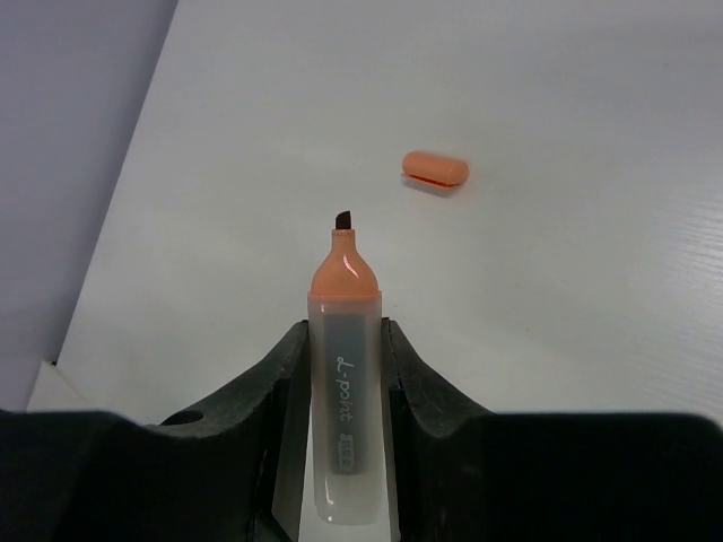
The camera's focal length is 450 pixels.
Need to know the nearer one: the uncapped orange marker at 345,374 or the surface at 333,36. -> uncapped orange marker at 345,374
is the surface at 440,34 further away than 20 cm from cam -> yes
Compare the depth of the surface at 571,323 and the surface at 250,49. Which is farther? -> surface at 250,49
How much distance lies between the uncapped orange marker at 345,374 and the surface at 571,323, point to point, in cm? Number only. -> 16.2
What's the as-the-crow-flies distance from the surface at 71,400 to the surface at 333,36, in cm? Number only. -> 49.5
